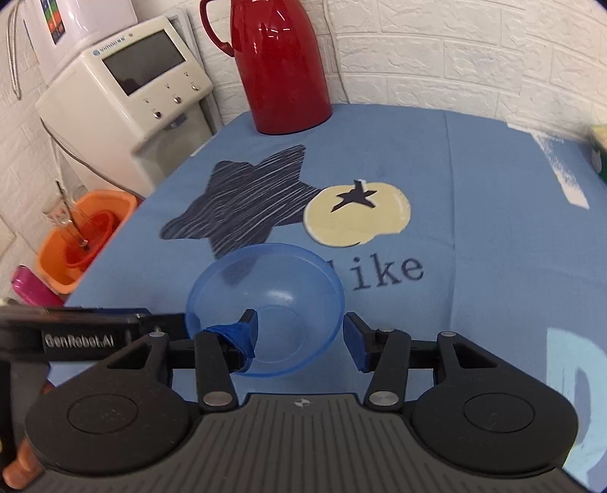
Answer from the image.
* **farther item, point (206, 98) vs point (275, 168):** point (206, 98)
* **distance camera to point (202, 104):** 57.2 cm
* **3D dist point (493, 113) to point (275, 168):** 38.1 cm
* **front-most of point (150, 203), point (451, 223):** point (451, 223)
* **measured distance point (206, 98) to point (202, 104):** 2.4 cm
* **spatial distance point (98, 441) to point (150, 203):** 40.6 cm
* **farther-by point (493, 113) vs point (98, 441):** 32.8 cm
